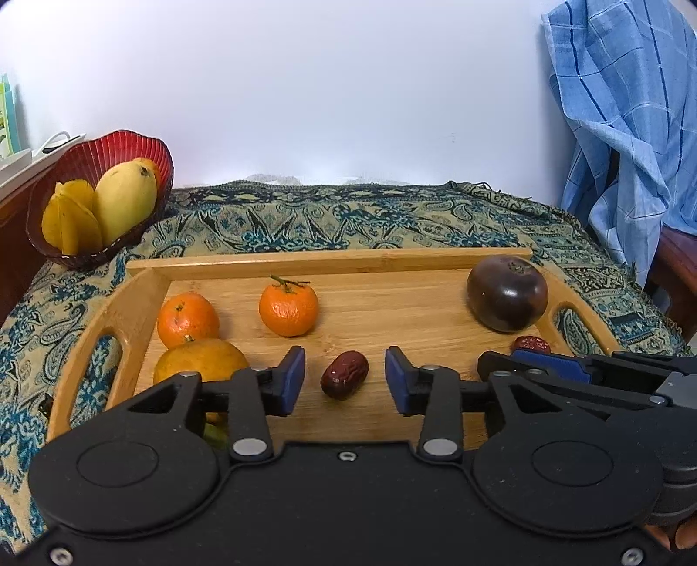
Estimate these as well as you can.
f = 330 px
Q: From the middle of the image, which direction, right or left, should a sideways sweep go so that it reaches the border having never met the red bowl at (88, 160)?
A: Right.
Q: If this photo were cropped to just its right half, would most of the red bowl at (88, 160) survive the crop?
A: No.
